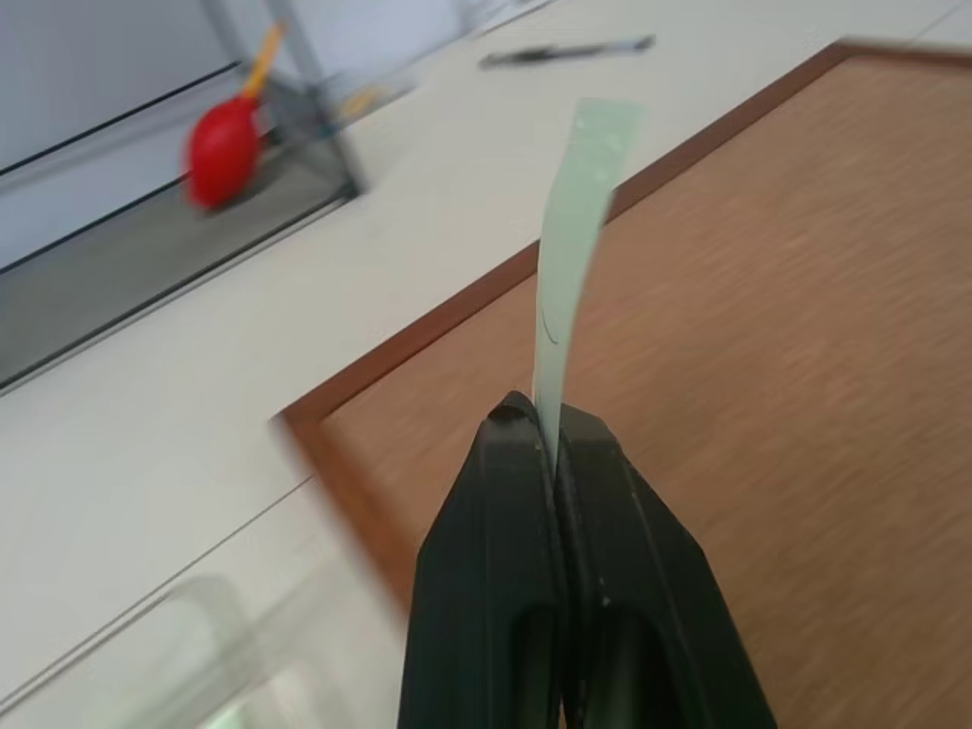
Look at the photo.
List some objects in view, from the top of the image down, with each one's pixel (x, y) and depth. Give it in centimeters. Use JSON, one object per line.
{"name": "black pen", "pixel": [535, 55], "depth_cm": 52.4}
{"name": "red rubber bulb", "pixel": [224, 146], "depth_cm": 41.0}
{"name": "brown wooden board", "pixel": [773, 328], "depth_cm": 22.2}

